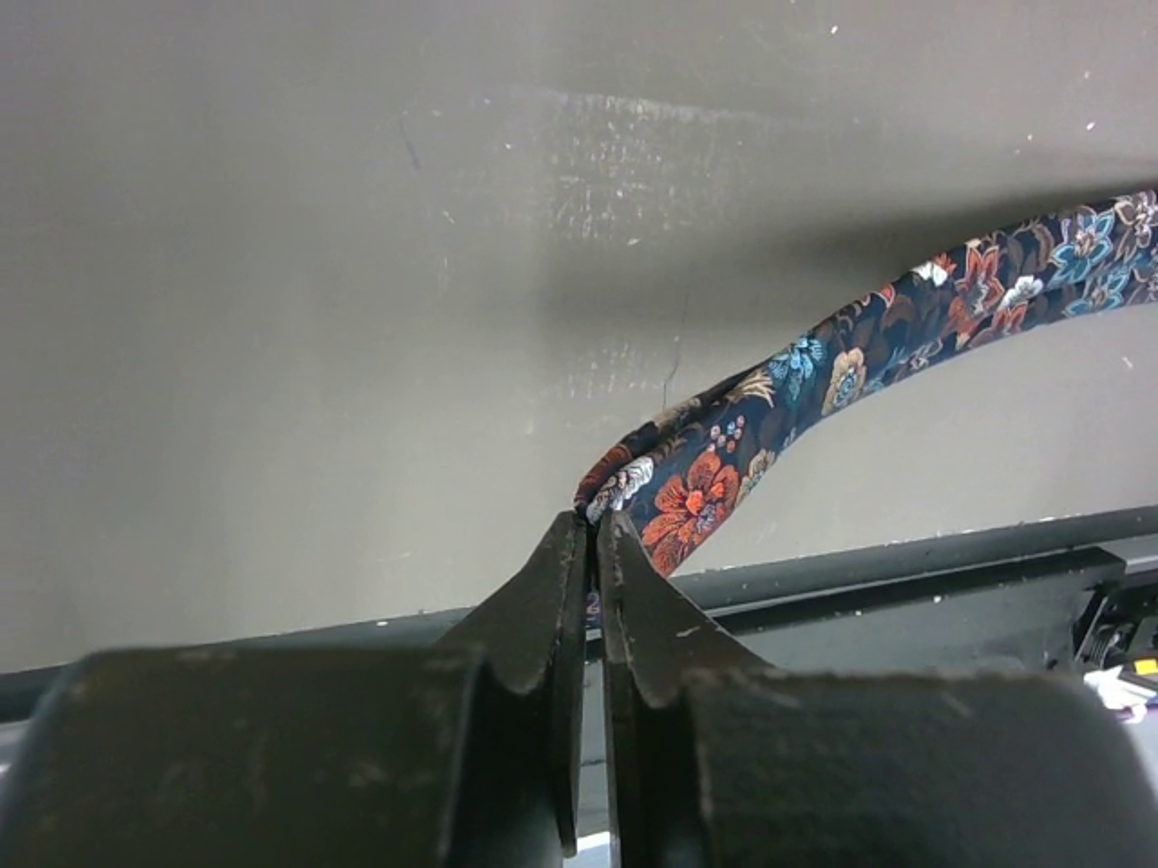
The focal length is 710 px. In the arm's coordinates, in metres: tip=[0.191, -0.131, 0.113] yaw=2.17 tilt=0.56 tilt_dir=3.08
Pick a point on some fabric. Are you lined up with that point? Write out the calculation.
Fabric: at (684, 469)
Going straight down, the gripper lands at: (592, 526)
Gap right in the picture ≈ 0.027 m
Gap up in the picture ≈ 0.004 m
Picture right, in the arm's axes = (cos(yaw), sin(yaw)) = (cos(2.17), sin(2.17)) = (-0.564, 0.826)
Picture up, in the arm's axes = (-sin(yaw), cos(yaw)) = (-0.826, -0.564)
Move = gap right · picture right + gap up · picture up = 0.027 · (-0.564, 0.826) + 0.004 · (-0.826, -0.564) = (-0.019, 0.020) m
New position = tip + move = (0.191, -0.131) + (-0.019, 0.020) = (0.172, -0.111) m
Length of the move = √((-0.019)² + 0.020²) = 0.028 m
Lined up (within 0.02 m)? 0.028 ≥ 0.02, so no
